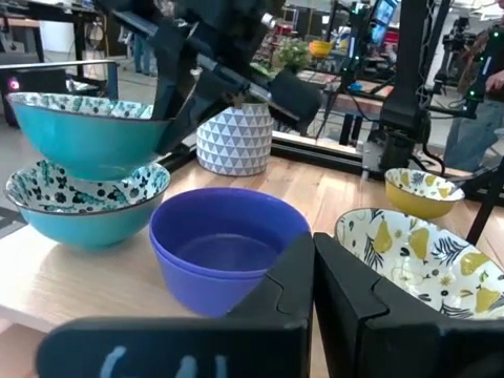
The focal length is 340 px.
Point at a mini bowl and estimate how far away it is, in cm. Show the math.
Location: (413, 200)
Edge pixels: (385, 184), (453, 204)
Size in the image = √((453 − 385)² + (204 − 184)²) = 71 px
Physical size ≈ 10.1 cm
Depth = focal length × physical size / size in the image = 340 × 10.1 / 71 = 48.4 cm
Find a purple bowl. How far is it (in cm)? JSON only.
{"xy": [224, 229], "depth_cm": 31.3}
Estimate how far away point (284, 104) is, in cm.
25.7
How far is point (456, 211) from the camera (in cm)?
59.4
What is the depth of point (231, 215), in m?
0.310
